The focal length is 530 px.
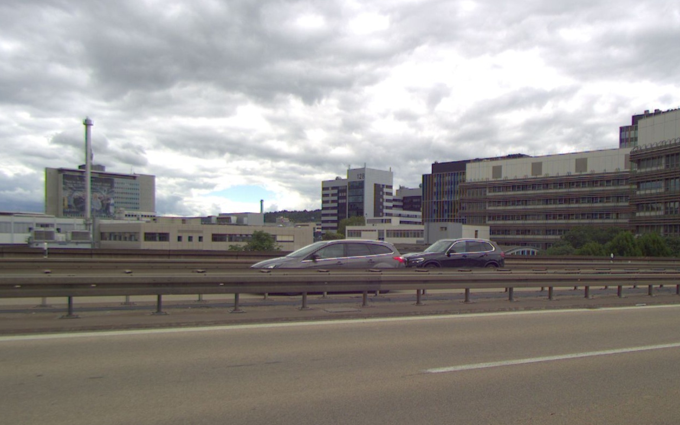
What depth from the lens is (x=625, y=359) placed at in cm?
638

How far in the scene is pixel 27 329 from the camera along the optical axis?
7.79 metres

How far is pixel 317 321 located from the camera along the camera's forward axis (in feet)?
28.9

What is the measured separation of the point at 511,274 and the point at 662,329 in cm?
408

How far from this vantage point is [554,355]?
6.52 metres

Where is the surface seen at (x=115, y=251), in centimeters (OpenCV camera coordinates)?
(-947, 163, 2363)

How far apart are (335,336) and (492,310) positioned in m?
4.40

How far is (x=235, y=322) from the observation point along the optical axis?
28.5ft

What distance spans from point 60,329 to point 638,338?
848cm

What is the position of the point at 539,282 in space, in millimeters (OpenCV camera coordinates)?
(5690, 1914, 14659)

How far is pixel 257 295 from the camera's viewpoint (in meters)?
11.1

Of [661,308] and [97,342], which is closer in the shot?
[97,342]

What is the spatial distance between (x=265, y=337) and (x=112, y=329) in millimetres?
2168

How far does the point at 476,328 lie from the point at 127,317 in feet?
18.0

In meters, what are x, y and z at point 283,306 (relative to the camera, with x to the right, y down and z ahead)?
(-1.05, 1.70, 10.12)

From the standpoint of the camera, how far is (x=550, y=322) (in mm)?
9210

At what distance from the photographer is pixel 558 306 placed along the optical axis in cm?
1141

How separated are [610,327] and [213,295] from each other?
25.3 ft

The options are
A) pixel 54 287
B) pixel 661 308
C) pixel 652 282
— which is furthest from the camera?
pixel 652 282

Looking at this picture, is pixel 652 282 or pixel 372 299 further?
pixel 652 282

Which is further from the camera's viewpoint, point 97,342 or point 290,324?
point 290,324

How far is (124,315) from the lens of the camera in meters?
8.69

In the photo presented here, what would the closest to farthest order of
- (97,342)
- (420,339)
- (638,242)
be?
(97,342)
(420,339)
(638,242)
